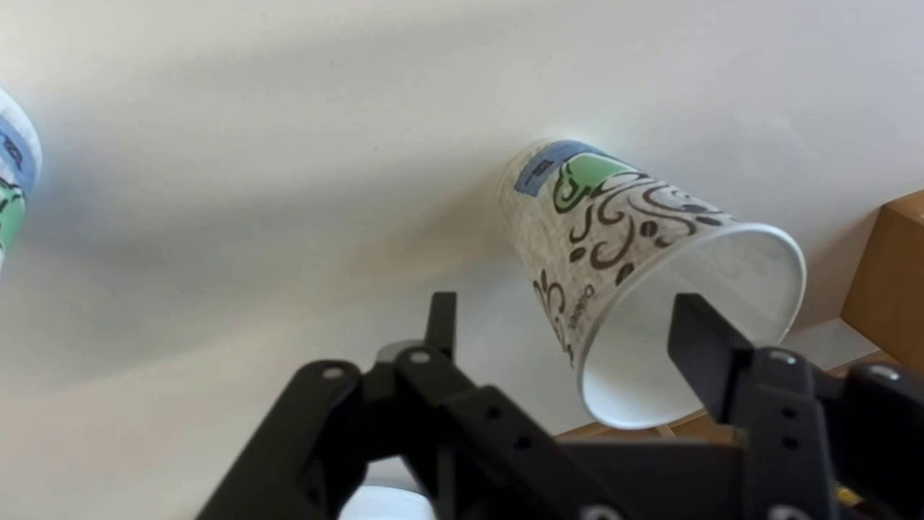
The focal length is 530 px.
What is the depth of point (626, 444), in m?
0.096
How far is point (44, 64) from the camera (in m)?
0.175
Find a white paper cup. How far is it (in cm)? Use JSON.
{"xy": [621, 243], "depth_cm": 16.5}
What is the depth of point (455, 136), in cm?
23.3
